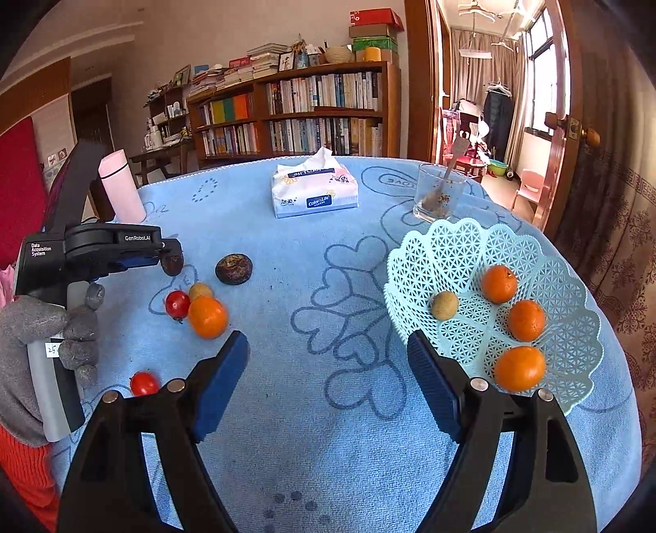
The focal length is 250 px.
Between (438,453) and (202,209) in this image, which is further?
(202,209)

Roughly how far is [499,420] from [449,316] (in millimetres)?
159

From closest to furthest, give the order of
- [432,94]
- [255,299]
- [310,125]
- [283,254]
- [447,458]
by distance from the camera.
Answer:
[447,458]
[255,299]
[283,254]
[432,94]
[310,125]

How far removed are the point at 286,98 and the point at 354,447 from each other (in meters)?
1.596

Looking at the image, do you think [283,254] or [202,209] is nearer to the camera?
[283,254]

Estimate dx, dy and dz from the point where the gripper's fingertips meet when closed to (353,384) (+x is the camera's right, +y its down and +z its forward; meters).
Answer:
(0.020, 0.050, 0.044)

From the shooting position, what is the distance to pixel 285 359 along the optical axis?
7.59 inches

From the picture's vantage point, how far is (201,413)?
0.207ft

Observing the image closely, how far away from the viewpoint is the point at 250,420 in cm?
15.3

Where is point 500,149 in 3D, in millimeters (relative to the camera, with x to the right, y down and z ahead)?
(3029, -2048, 3212)

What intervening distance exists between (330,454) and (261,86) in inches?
66.51

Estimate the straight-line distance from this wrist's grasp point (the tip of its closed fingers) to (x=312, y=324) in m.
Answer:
0.092

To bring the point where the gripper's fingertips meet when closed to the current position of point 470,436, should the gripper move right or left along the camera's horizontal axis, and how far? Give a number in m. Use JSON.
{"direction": "right", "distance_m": 0.038}

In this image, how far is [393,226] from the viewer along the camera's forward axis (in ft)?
1.066

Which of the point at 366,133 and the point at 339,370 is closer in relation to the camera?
the point at 339,370

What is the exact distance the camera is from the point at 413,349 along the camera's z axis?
0.103m

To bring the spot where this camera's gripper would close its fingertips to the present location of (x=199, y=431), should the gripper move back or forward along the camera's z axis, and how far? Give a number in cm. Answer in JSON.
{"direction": "back", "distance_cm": 7.1}

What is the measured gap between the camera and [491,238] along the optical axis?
234 millimetres

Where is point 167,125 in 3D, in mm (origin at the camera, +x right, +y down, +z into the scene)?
(-1620, -1469, 1909)

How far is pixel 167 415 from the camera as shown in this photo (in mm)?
56

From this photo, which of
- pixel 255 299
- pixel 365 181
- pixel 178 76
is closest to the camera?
pixel 255 299

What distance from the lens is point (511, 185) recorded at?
9.497 ft

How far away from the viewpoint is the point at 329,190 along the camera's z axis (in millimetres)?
352

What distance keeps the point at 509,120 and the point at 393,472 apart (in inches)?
191.16

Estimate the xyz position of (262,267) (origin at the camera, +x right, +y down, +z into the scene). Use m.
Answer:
(-0.071, -0.001, 0.281)

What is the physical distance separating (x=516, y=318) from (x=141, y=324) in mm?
373

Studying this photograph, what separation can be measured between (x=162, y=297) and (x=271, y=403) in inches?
7.21
